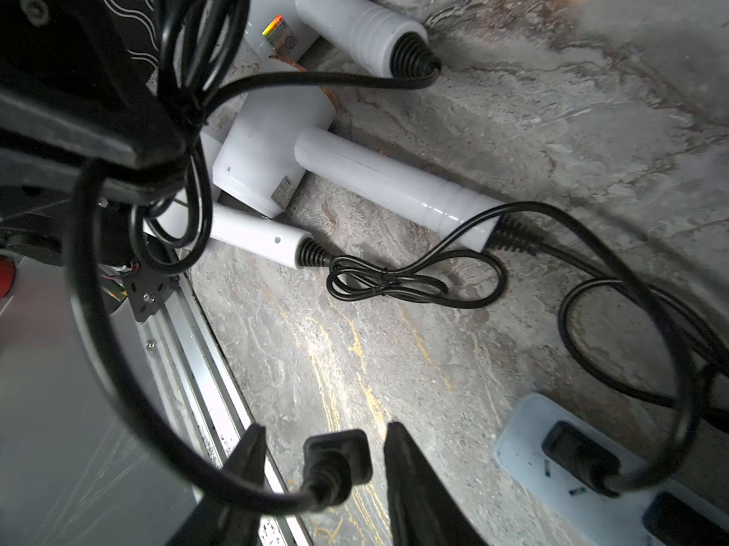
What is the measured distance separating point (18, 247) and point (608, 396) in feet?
1.563

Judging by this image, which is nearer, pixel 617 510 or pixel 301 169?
pixel 617 510

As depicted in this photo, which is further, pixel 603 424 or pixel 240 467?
pixel 603 424

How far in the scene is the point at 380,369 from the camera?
23.8cm

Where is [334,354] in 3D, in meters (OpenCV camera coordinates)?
(-0.027, 0.062, 0.252)

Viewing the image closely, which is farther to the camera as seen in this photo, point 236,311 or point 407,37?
point 236,311

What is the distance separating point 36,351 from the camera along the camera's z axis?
40.5cm

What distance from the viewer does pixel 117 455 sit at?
1.012ft

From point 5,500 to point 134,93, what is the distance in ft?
2.019

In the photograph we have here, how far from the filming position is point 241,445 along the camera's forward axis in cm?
7.6

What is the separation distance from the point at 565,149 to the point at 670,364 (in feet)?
0.437

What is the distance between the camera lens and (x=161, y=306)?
33.6cm

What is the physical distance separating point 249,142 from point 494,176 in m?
0.193

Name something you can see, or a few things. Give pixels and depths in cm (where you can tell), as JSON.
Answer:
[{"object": "plug", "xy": [338, 455]}, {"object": "pale blue strip", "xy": [523, 453], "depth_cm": 18.0}, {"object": "black cord", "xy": [93, 294]}]

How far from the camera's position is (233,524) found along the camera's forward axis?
57 mm

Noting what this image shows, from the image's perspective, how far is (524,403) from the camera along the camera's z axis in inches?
7.33

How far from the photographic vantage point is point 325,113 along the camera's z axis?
0.262m

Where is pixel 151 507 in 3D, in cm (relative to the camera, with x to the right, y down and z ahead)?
(-21.0, 21.6, 28.1)
